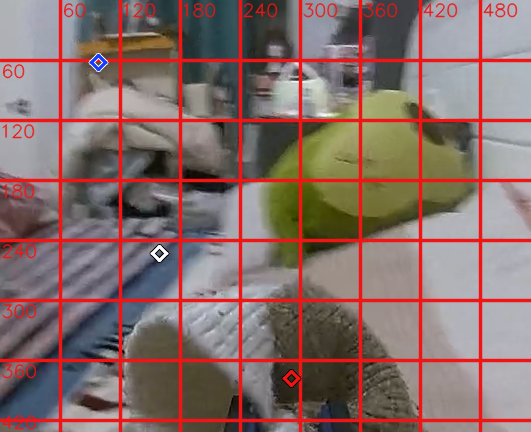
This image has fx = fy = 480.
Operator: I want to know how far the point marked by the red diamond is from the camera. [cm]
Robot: 12.4 cm.
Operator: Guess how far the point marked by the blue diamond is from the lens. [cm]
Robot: 282.2 cm.
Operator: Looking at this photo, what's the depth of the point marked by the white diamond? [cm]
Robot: 99.9 cm.
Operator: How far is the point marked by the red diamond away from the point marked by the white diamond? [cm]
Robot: 90.6 cm.
